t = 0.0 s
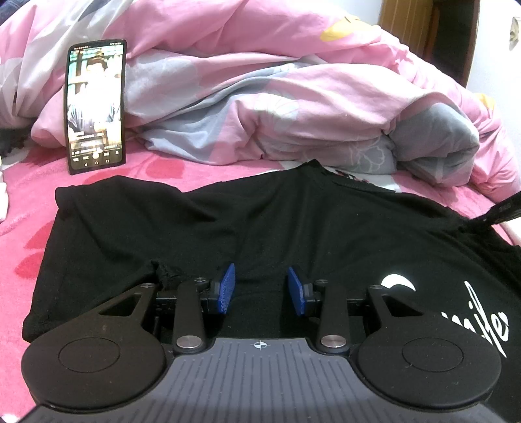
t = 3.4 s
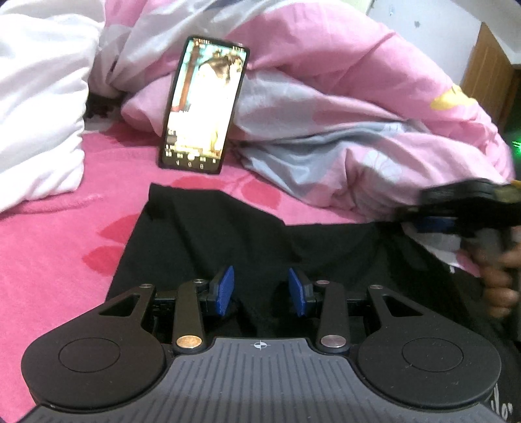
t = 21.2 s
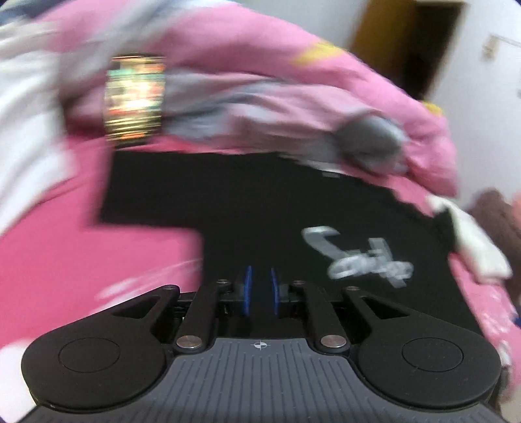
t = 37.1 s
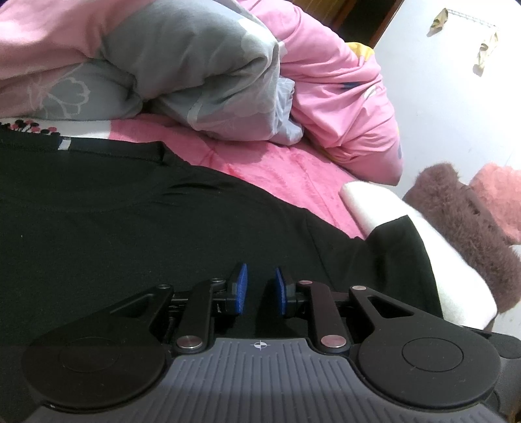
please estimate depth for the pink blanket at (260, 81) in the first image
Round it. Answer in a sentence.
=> Measured from the camera, the pink blanket at (260, 81) in the first image is 0.25 m away.
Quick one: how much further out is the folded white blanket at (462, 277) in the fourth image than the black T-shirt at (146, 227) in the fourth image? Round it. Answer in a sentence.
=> Measured from the camera, the folded white blanket at (462, 277) in the fourth image sits behind the black T-shirt at (146, 227) in the fourth image by 0.08 m.
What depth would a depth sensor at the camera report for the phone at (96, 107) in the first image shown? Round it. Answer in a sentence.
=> Relative to the camera, the phone at (96, 107) in the first image shown sits at a depth of 0.20 m.
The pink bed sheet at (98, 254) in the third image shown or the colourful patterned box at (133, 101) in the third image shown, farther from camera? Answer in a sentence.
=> Of the pink bed sheet at (98, 254) in the third image shown and the colourful patterned box at (133, 101) in the third image shown, the camera is farther from the colourful patterned box.
